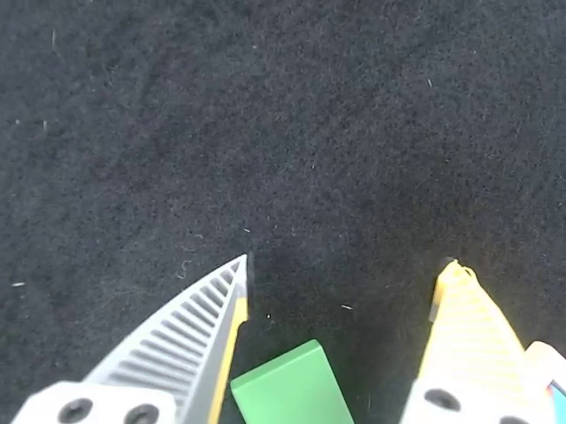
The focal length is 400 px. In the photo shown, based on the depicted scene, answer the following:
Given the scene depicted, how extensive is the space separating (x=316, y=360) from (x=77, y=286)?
0.086 meters

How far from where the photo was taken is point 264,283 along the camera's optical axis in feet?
0.491

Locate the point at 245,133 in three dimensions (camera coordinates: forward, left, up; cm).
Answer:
(14.8, 1.0, 2.7)

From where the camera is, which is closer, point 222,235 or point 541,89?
point 222,235

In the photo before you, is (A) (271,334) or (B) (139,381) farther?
(A) (271,334)

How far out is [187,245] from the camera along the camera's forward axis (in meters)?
0.144

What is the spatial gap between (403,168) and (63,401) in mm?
136

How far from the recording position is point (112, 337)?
0.139 metres

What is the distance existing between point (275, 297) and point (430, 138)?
3.50 inches

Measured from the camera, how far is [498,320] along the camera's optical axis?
0.097m

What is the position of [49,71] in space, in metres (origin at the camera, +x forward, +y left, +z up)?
(0.134, 0.075, 0.045)

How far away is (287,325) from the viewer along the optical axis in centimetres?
15.2

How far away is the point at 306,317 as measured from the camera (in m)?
0.153

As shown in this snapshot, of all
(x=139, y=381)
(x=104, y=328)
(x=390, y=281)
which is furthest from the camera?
(x=390, y=281)

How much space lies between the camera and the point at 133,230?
0.461ft

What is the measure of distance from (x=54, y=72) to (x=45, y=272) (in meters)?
0.067

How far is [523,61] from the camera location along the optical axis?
6.76 inches

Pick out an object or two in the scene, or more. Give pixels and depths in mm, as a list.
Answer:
- green square [287, 390]: 140 mm
